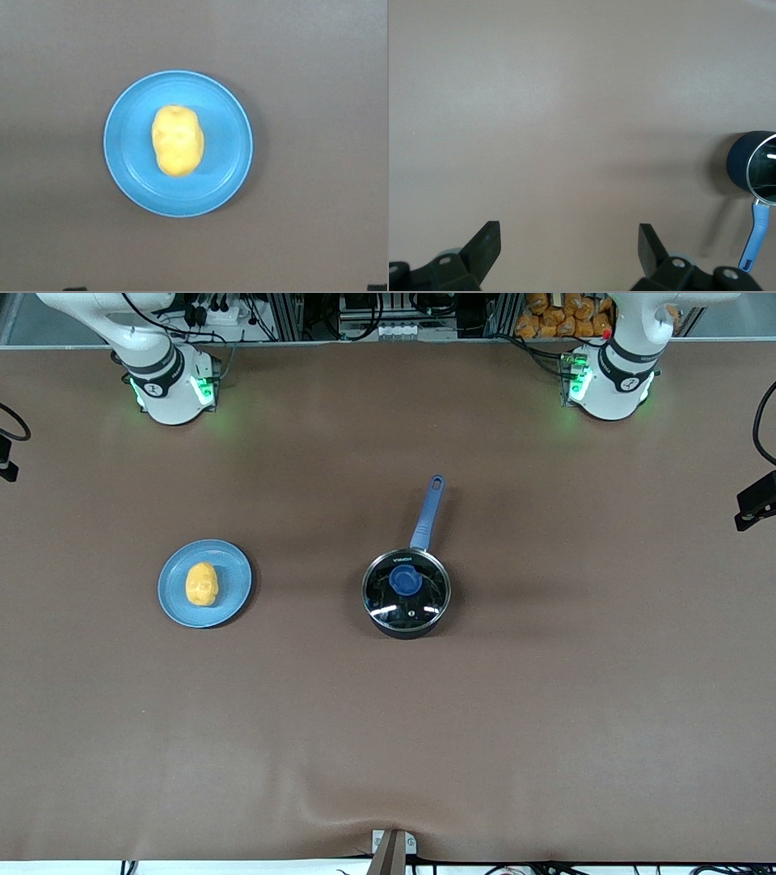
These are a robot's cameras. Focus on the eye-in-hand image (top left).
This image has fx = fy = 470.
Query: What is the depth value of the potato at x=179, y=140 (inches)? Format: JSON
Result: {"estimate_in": 23}
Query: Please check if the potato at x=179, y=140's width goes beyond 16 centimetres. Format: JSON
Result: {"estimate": false}
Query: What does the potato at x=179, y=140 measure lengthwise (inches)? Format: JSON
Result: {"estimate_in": 4}
